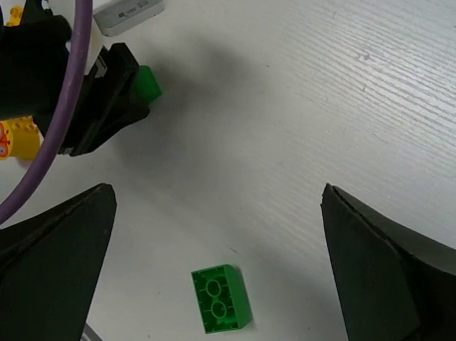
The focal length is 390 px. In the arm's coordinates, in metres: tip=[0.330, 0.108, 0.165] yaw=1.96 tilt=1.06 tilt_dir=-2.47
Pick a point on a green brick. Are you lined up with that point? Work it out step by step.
Green brick: pixel (220, 288)
Spot straight below the gripper: (318, 192)
Error right in the picture ≈ -0.071 m
Error up in the picture ≈ -0.073 m
Picture right, in the arm's axes = (cos(yaw), sin(yaw)) = (cos(1.96), sin(1.96)) = (-0.379, 0.925)
Picture up, in the arm's axes = (-sin(yaw), cos(yaw)) = (-0.925, -0.379)
Move = error right × picture right + error up × picture up = -0.071 × (-0.379, 0.925) + (-0.073) × (-0.925, -0.379) = (0.094, -0.038) m
Goal = tip + move = (0.330, 0.108) + (0.094, -0.038) = (0.424, 0.070) m
Distance to move = √(0.094² + (-0.038)²) = 0.101 m
Lined up (within 0.02 m)? 0.101 ≥ 0.02, so no
